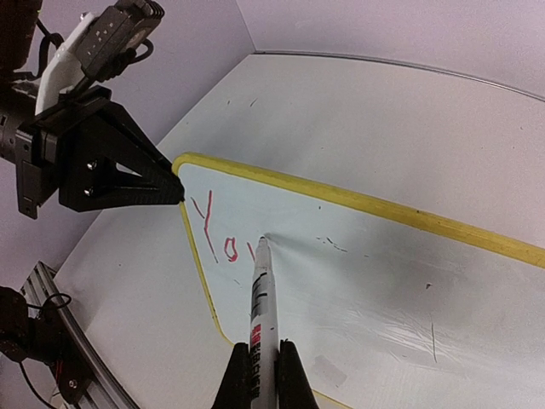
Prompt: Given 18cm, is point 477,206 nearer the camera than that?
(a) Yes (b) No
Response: (b) No

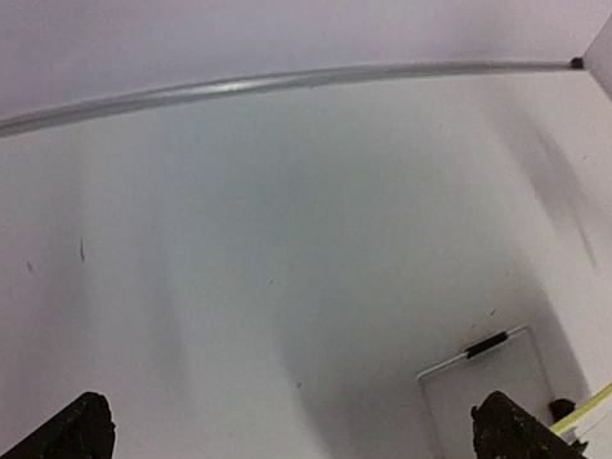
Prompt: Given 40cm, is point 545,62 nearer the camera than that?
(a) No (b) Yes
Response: (a) No

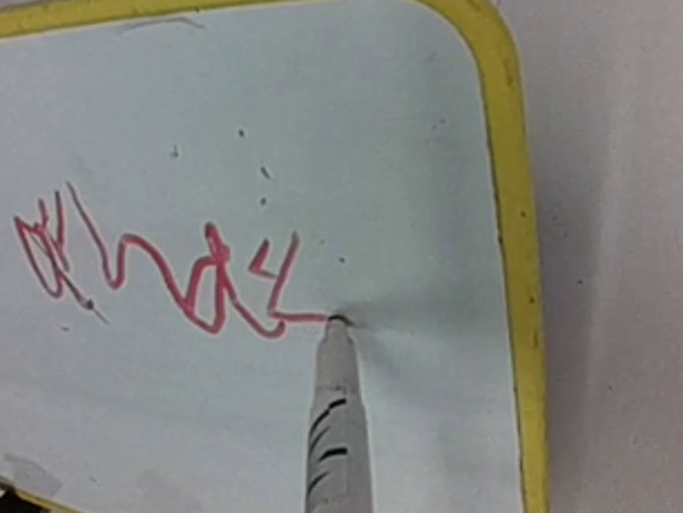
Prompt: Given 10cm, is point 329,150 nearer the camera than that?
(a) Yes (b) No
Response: (b) No

